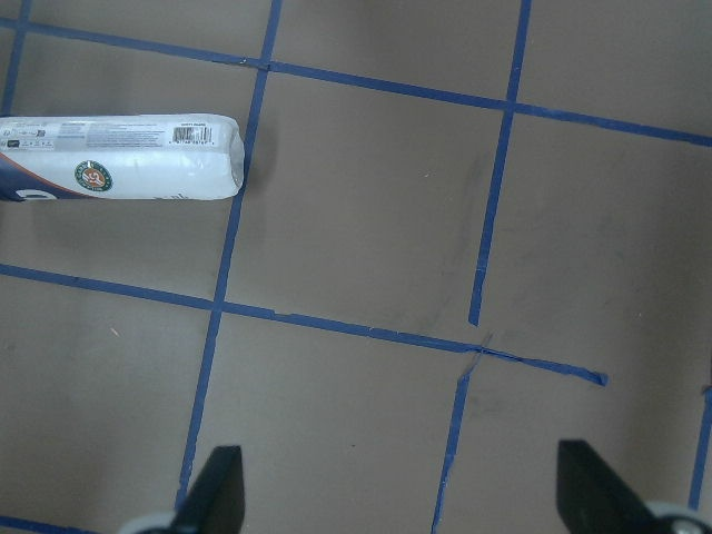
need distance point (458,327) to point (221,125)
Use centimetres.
28.3

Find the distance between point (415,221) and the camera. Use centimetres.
50.0

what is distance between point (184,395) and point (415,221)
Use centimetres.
27.8

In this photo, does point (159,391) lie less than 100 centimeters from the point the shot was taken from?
yep

